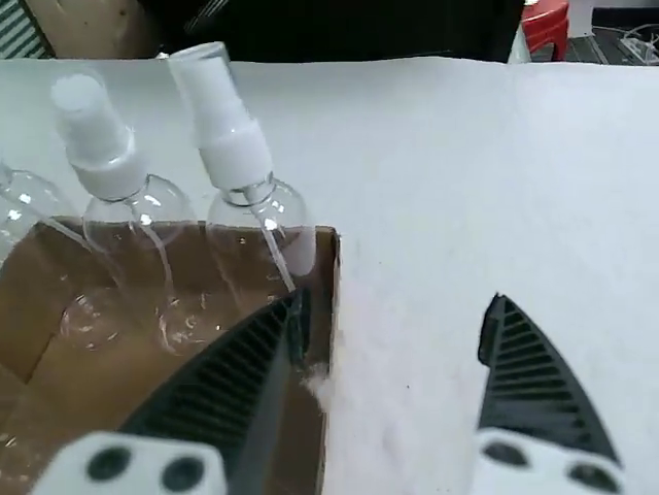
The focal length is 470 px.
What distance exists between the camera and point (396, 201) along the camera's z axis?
1.000 ft

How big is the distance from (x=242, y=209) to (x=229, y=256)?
25mm

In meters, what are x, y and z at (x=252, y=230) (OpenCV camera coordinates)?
(-0.026, -0.005, 0.171)

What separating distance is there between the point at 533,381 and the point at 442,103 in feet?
1.042

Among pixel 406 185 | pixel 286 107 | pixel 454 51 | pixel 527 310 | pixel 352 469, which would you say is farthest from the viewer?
pixel 454 51

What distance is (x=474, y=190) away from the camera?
30.7 centimetres

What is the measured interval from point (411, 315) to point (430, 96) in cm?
20.9

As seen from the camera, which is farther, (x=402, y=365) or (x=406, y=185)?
(x=406, y=185)

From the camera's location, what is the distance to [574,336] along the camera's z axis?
0.235 m

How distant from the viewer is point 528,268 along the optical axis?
26.3 cm

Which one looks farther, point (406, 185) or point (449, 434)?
point (406, 185)

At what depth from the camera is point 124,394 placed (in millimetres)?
227

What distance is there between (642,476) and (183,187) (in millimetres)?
300

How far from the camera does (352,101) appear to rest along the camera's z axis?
15.10 inches

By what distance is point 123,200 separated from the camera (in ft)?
0.545

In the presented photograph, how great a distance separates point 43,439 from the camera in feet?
0.702

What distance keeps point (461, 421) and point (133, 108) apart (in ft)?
1.146

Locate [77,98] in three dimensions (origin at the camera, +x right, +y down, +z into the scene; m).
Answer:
(-0.069, -0.041, 0.132)

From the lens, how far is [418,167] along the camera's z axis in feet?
1.068

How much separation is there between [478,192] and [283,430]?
192 millimetres

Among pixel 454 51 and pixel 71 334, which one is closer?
pixel 71 334

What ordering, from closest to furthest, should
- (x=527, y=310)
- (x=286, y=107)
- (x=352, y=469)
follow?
(x=352, y=469)
(x=527, y=310)
(x=286, y=107)

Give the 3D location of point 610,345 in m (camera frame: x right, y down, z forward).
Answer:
(0.140, 0.050, 0.230)
